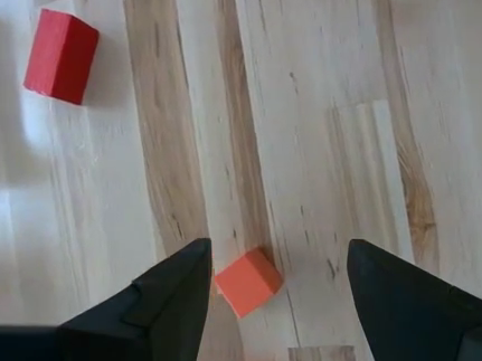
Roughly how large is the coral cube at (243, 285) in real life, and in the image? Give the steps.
Real size ≈ 3.6 cm
Edges: (225, 298), (273, 265)
Size in pixels = √((273 - 225)² + (298 - 265)²) = 58 px
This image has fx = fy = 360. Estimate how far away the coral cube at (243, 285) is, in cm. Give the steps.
Depth = focal length × real size / size in pixels = 360 × 3.6 / 58 = 22.3 cm
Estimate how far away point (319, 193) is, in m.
0.23
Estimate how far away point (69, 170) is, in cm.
28.3
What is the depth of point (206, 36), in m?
0.25
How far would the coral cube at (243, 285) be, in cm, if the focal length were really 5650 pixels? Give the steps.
Depth = focal length × real size / size in pixels = 5650 × 3.6 / 58 = 350.7 cm
